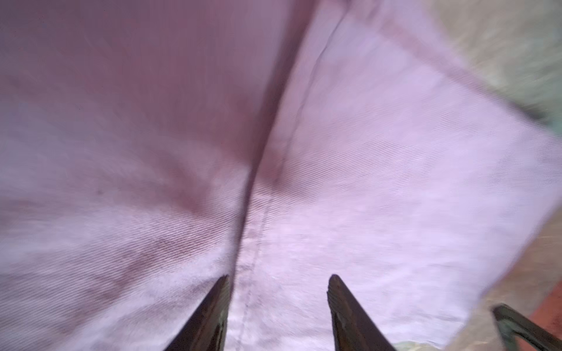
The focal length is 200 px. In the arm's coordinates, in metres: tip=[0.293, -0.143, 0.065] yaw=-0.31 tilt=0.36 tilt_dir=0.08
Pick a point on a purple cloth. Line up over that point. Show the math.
Purple cloth: at (404, 189)
Where the gripper would land: (258, 239)
Offset right in the image ≈ 0.112 m
Offset up in the image ≈ 0.020 m
Image right, in the arm's axes = (cos(yaw), sin(yaw)) = (cos(-0.31), sin(-0.31)) = (0.952, -0.305)
Image up, in the arm's axes = (-sin(yaw), cos(yaw)) = (0.305, 0.952)
Move = offset right · image right + offset up · image up = 0.112 · (0.952, -0.305) + 0.020 · (0.305, 0.952) = (0.113, -0.015) m
New position = tip + move = (0.293, -0.143) + (0.113, -0.015) = (0.406, -0.158) m
Length of the move = √(0.113² + (-0.015)²) = 0.114 m
Already lined up (within 0.02 m)? 0.114 ≥ 0.02, so no
